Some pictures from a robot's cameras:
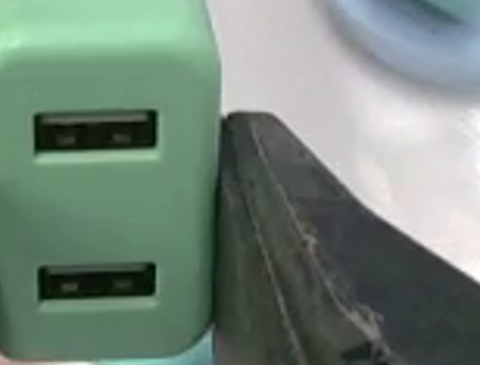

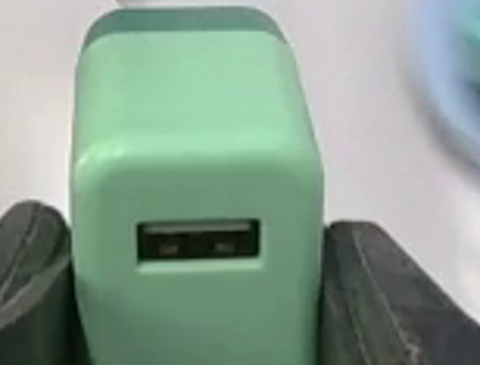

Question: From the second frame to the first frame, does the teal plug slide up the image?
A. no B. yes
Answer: B

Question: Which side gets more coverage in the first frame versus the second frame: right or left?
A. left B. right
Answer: B

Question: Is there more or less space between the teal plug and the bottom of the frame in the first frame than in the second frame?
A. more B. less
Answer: A

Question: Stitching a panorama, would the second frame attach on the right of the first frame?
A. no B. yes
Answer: A

